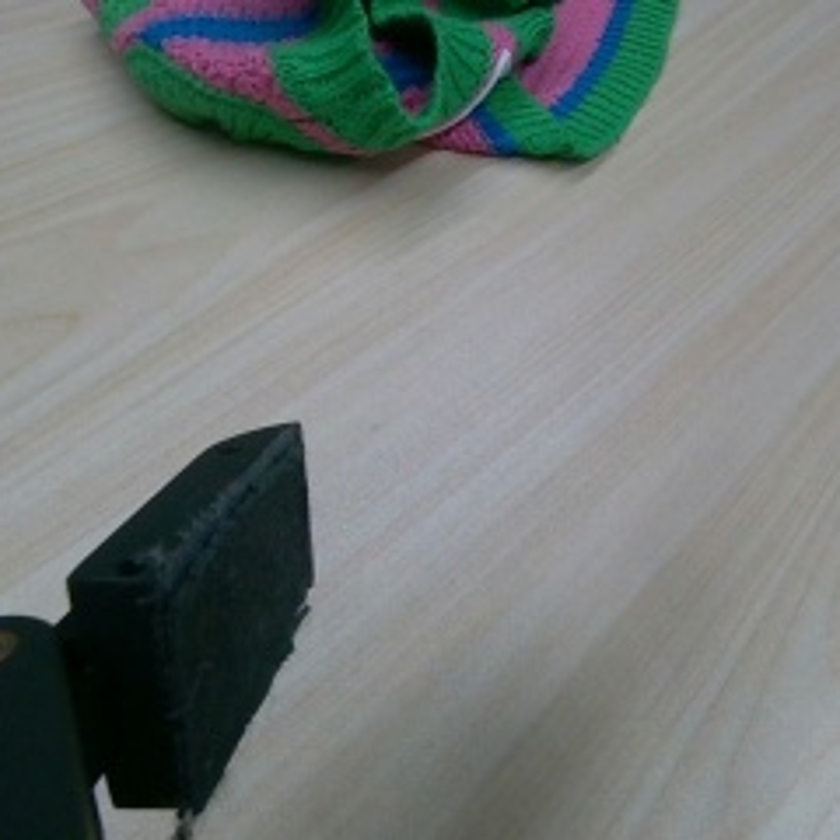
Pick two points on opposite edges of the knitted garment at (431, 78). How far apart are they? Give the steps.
Real size ≈ 16.1 cm
Edges: (134, 78), (652, 78)
Apparent size = 652 - 134 = 518 px
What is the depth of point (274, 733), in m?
0.128
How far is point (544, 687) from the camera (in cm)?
14.0
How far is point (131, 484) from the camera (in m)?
0.149
